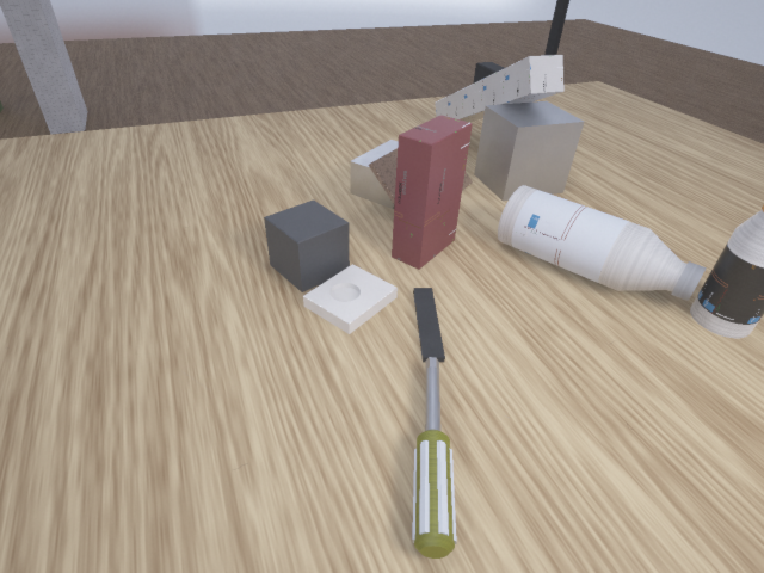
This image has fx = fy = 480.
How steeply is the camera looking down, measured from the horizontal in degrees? 38
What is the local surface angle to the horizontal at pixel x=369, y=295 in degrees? 0
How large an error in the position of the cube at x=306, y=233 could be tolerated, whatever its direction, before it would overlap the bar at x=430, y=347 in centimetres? 6.3
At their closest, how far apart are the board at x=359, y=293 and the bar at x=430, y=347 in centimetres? 1.5
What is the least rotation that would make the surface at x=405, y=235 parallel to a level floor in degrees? 90
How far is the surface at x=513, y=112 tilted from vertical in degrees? 90
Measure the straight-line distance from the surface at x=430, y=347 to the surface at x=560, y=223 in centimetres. 17.0
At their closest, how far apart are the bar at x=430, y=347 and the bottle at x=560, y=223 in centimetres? 9.7
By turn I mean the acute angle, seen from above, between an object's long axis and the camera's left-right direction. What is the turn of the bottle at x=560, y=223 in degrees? 40
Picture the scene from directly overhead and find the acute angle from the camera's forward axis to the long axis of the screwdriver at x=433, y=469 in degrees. 3
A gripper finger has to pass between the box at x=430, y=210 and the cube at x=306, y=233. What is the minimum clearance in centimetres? 4.5
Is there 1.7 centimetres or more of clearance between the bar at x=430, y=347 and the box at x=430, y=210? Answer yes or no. yes
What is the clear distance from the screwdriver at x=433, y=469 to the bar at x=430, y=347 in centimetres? 0.9
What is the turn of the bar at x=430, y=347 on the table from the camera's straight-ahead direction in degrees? 4
